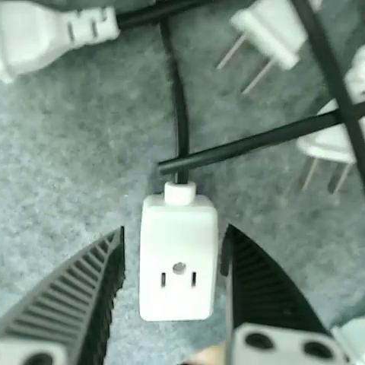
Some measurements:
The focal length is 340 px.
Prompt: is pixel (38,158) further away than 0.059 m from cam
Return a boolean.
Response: true

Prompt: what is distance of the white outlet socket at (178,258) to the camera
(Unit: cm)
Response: 12.9 cm

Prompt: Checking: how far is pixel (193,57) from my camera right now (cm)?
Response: 11.6 cm

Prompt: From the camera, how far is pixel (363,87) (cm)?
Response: 12.4 cm

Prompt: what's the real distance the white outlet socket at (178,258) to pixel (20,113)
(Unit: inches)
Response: 3.0 in

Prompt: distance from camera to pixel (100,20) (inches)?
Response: 4.0 in

